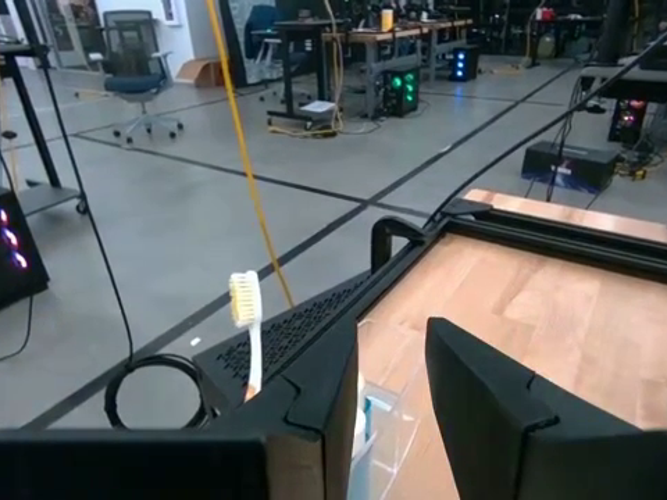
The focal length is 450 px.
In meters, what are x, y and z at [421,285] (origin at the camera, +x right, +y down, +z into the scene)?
(0.103, 0.041, 0.520)

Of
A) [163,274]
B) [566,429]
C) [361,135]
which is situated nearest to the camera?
[566,429]

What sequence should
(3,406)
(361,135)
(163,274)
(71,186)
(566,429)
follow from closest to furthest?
(566,429) < (3,406) < (163,274) < (71,186) < (361,135)

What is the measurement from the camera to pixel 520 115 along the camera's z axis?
4580 mm

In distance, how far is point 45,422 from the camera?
1.42m

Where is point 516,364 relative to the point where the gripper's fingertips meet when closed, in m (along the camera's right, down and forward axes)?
(0.019, 0.000, -0.032)

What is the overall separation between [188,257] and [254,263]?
360 mm

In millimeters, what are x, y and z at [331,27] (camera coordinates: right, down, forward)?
(-18, -2057, 4152)

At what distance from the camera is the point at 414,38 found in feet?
16.77

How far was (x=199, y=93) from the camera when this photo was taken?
577.6 cm

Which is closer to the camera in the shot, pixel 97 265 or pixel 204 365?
pixel 204 365

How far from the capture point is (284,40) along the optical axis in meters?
4.17

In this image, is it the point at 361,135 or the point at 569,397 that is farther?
the point at 361,135

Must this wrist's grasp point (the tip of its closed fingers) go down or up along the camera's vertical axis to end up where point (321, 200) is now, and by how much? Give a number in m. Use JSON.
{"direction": "up", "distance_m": 0.337}

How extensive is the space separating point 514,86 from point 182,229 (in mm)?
4803

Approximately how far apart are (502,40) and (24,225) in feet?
19.56

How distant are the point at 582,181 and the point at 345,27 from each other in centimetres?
265.4

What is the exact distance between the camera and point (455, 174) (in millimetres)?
3201

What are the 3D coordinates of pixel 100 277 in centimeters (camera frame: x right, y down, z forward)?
(-111.0, 12.9, 216.8)

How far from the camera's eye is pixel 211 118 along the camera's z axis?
482.7cm

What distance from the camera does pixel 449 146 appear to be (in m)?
3.74

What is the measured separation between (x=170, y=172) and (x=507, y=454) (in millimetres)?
3671

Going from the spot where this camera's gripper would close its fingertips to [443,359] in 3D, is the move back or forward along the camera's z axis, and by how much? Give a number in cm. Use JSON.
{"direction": "back", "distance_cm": 2.0}

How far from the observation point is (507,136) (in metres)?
3.97

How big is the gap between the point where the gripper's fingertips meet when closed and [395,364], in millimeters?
315

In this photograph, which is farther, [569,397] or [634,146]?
[634,146]

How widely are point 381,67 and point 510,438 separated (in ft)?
16.38
